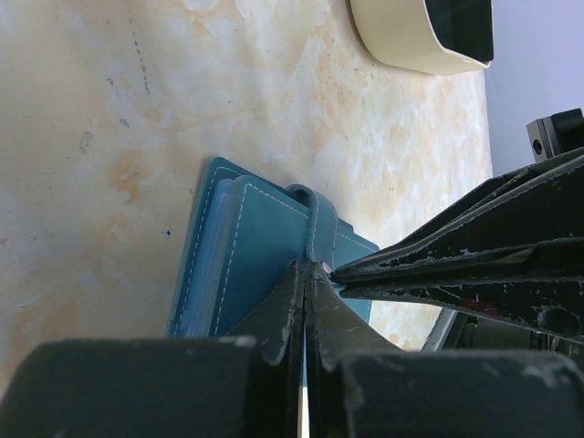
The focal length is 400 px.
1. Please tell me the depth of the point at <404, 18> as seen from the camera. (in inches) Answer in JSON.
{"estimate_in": 7.9}
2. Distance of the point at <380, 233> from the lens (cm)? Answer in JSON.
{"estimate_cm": 25.6}
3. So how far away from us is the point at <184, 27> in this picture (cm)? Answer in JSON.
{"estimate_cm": 13.3}
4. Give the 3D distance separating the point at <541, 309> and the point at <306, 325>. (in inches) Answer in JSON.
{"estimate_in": 2.5}
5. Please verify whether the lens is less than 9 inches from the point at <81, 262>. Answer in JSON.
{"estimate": true}
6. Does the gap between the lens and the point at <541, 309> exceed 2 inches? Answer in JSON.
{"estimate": true}
